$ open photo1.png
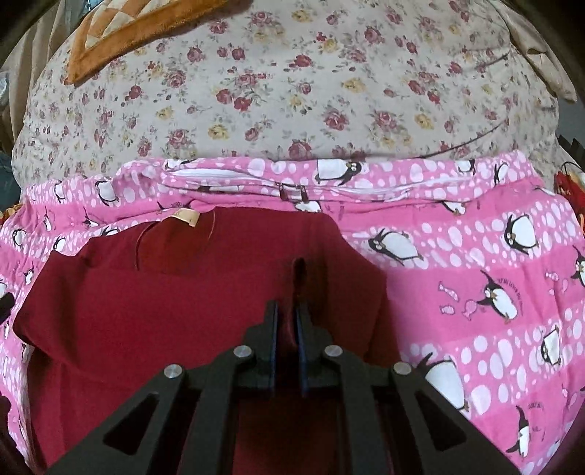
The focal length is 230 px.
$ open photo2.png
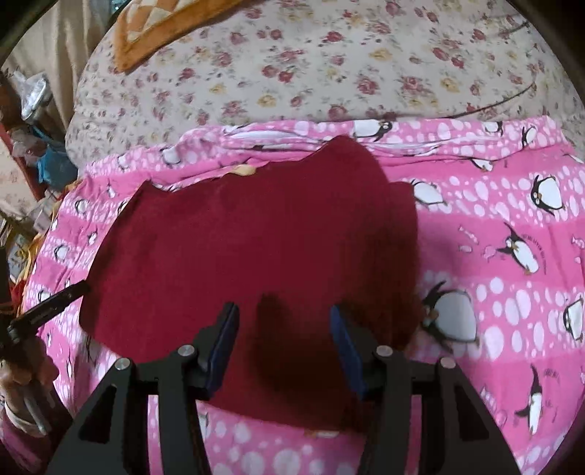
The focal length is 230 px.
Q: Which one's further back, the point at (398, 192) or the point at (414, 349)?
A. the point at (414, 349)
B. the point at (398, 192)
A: B.
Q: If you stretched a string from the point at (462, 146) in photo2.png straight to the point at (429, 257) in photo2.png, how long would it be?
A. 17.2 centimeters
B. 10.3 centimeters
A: A.
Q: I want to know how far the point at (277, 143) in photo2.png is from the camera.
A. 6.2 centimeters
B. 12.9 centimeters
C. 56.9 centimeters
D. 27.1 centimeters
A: D.
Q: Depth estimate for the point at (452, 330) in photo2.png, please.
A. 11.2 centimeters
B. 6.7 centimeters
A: A.
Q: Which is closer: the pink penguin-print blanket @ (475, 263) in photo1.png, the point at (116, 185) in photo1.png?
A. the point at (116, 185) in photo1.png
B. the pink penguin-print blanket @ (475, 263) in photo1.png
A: B.
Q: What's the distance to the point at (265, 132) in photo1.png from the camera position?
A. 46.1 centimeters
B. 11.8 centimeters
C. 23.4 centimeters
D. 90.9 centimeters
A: C.
